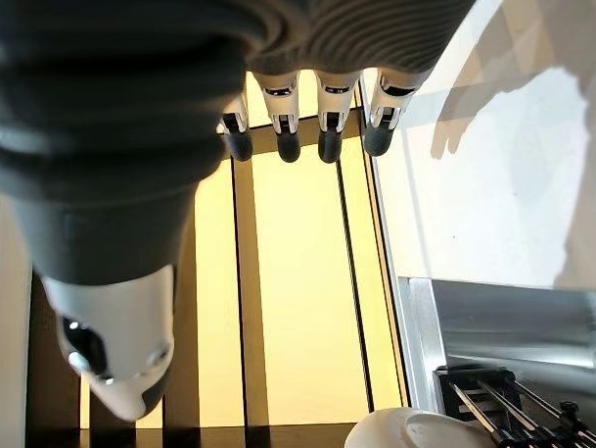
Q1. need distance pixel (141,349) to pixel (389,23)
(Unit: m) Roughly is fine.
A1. 0.10 m.

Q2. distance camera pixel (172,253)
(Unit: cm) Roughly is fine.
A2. 7 cm.

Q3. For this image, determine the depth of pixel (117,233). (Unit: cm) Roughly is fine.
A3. 6 cm.

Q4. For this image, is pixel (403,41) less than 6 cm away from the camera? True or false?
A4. False.

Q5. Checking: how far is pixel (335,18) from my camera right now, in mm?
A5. 70 mm.

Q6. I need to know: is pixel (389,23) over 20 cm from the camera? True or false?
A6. False.

